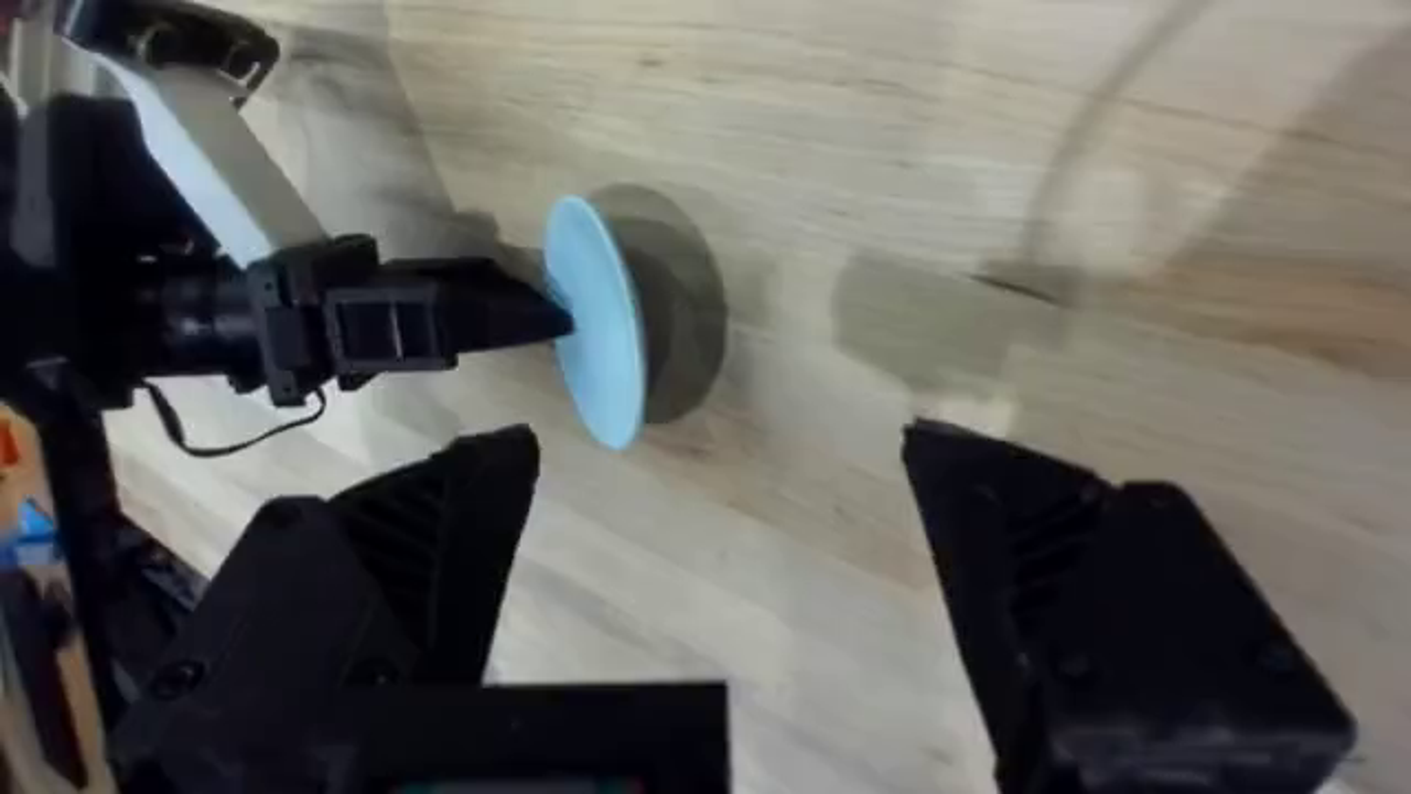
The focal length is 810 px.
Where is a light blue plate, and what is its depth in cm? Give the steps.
Position in the image: (589, 279)
Edges: (581, 199), (613, 449)
Apparent size = √((613 − 581)² + (449 − 199)²) = 252 px
Actual size ≈ 11.2 cm
Distance = focal length × actual size ÷ apparent size = 810 × 11.2 ÷ 252 = 36.0 cm
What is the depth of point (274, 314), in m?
0.344
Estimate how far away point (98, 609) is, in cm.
124.4
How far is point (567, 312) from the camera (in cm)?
39.2
